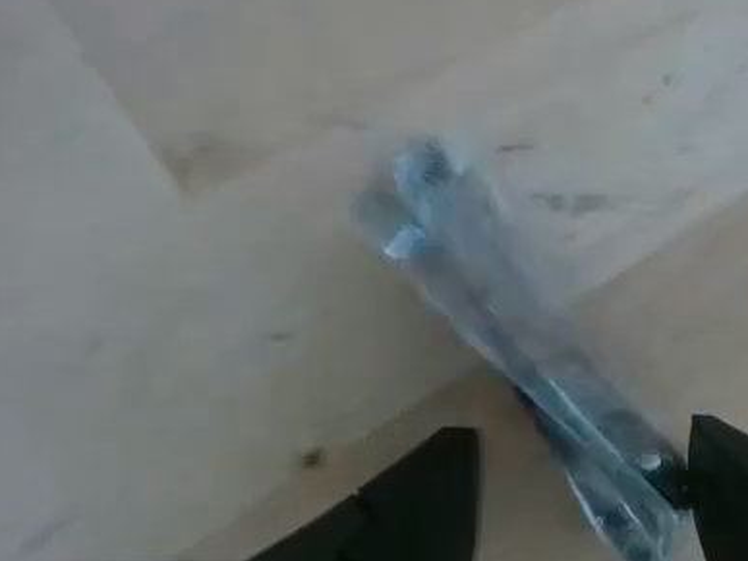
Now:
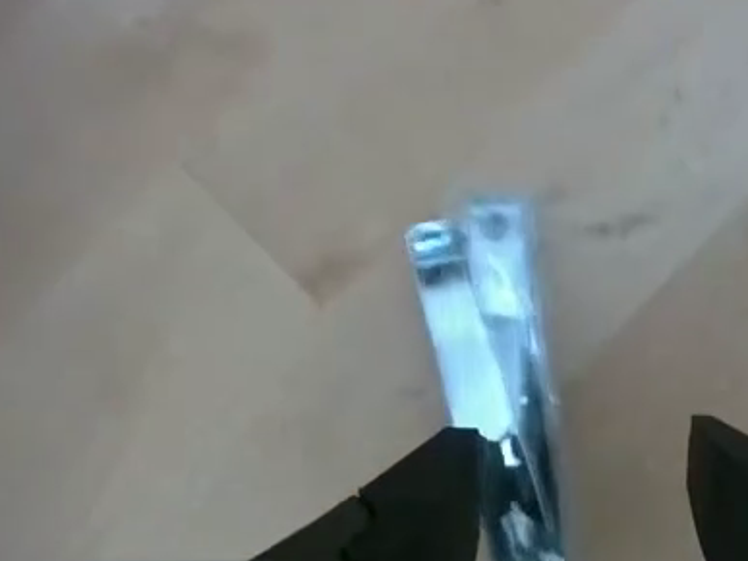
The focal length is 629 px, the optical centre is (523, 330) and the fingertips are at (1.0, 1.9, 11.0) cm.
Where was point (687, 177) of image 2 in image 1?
[661, 168]
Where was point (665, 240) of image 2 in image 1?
[623, 232]
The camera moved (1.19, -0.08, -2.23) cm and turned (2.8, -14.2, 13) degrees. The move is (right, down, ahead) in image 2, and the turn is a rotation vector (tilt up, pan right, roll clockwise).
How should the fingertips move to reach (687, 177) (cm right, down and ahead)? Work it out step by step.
Match in image 1: (661, 168)
Lens distortion: small
With the camera's turn undone = (661, 168) rotated by (-2.8, 14.2, -13) degrees = (792, 141)
Shift in x = 792 - 687 = 105 px
Pixels from centre = 792 - 523 = 269 px
Depth = (focal length · move right - pixels from centre · move ahead) / shift = (629 · 1.19 - 269 · (-2.23)) / 105 = (748.51 - (-599.87)) / 105 = 1348.38 / 105 = 12.8 cm
Right of the camera = (x - centre x) · depth / focal length = (687 - 523) · 12.8 / 629 = 3.3 cm
Down from the camera = (y - centre y) · depth / focal length = (177 - 330) · 12.8 / 629 = -3.1 cm
Offset = (right, down, depth) - fingertips = (3.3, -3.1, 12.8) - (1.0, 1.9, 11.0) = (2.3, -5.0, 1.8) cm
Between the fingers? no
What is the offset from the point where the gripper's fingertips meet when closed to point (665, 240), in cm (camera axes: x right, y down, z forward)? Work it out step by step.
Match in image 1: (623, 232)
Lens distortion: small
With the camera's turn undone = (623, 232) rotated by (-2.8, 14.2, -13) degrees = (767, 218)
Shift in x = 767 - 665 = 102 px
Pixels from centre = 767 - 523 = 244 px
Depth = (focal length · move right - pixels from centre · move ahead) / shift = (629 · 1.19 - 244 · (-2.23)) / 102 = (748.51 - (-544.12)) / 102 = 1292.63 / 102 = 12.7 cm
Right of the camera = (x - centre x) · depth / focal length = (665 - 523) · 12.7 / 629 = 2.9 cm
Down from the camera = (y - centre y) · depth / focal length = (240 - 330) · 12.7 / 629 = -1.8 cm
Offset = (right, down, depth) - fingertips = (2.9, -1.8, 12.7) - (1.0, 1.9, 11.0) = (1.9, -3.7, 1.7) cm
Between the fingers? no
